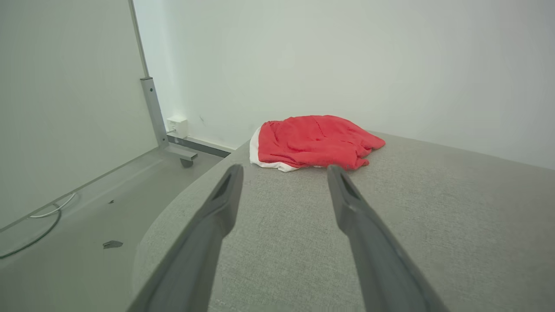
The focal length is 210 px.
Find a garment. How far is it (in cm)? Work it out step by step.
Pixel: (312, 141)
Endpoints: (249, 145), (383, 140)
Apparent size = sqrt((383 - 249)^2 + (145 - 140)^2) = 134 px
Actual size: about 27.6 cm
Distance from the camera = focal length * actual size / apparent size = 210 * 27.6 / 134 = 43.3 cm
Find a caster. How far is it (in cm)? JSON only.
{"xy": [184, 156], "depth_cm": 95.0}
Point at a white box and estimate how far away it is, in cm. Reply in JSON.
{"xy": [177, 126], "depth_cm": 103.9}
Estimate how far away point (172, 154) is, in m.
0.98
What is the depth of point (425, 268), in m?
0.22
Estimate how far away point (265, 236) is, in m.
0.26
